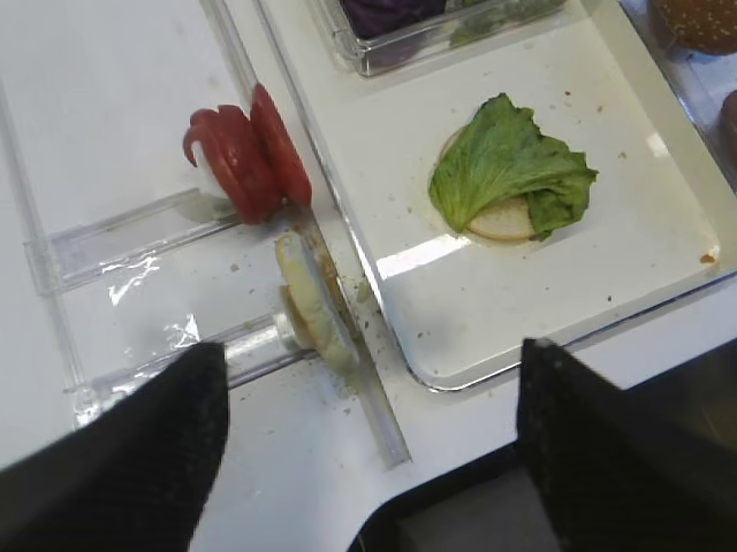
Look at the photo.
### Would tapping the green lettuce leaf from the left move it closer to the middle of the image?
no

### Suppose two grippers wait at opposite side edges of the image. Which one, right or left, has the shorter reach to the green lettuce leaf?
right

